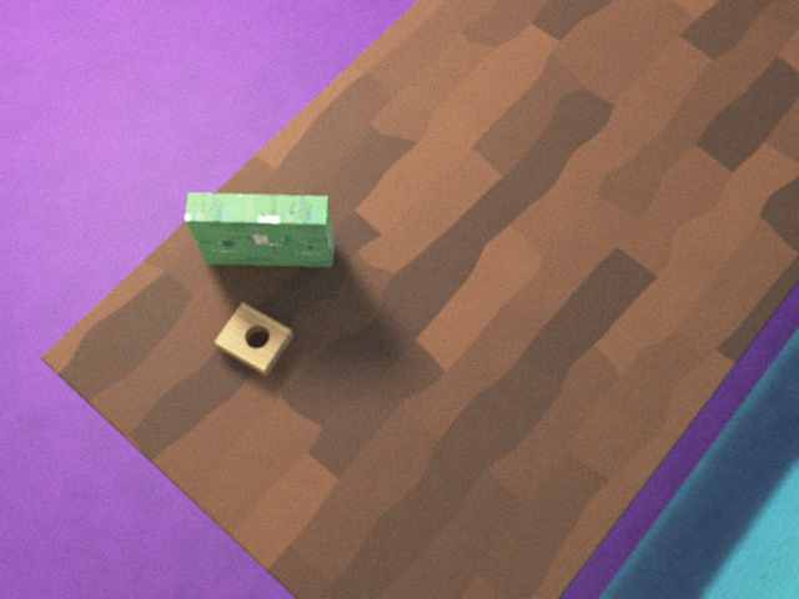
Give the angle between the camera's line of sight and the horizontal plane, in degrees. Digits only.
69

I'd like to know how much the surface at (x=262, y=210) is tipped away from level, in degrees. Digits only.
0

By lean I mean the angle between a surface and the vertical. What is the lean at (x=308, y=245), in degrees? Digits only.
0

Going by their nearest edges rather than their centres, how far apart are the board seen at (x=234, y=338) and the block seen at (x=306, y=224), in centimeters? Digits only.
5.0

